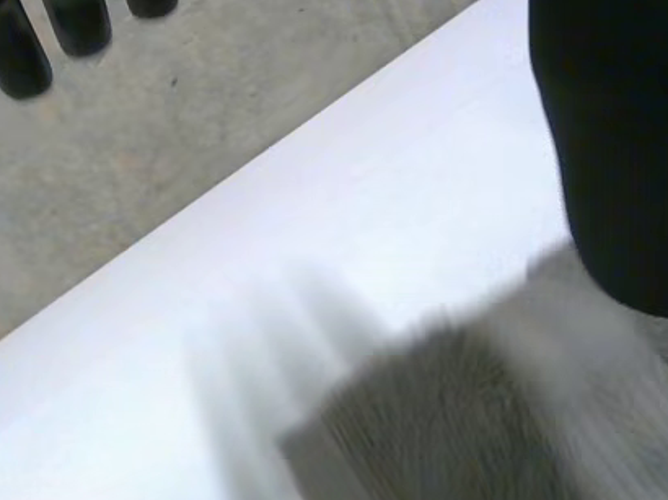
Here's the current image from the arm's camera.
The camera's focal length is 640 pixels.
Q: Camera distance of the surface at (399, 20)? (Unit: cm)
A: 59.5 cm
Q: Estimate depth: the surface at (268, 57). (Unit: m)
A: 0.572 m
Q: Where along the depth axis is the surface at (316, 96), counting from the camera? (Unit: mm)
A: 594 mm
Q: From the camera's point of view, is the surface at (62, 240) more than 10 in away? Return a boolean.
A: true
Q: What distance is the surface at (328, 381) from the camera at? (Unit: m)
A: 0.294 m
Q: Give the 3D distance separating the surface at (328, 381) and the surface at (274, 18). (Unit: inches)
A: 15.0 in
